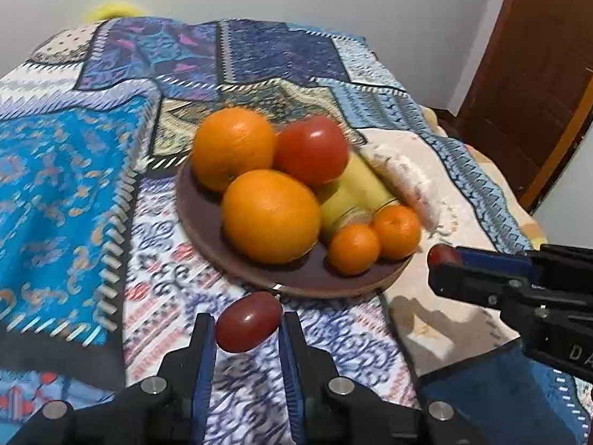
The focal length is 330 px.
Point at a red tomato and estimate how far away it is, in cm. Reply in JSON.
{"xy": [312, 150], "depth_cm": 20.3}
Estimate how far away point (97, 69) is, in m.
0.355
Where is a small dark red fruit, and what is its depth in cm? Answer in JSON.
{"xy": [249, 320], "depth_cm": 11.6}
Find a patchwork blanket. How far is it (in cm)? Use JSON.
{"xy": [20, 262], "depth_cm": 17.1}
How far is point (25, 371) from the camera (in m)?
0.136
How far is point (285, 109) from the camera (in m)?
0.385
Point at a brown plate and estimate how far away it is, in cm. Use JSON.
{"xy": [309, 276], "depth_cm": 21.1}
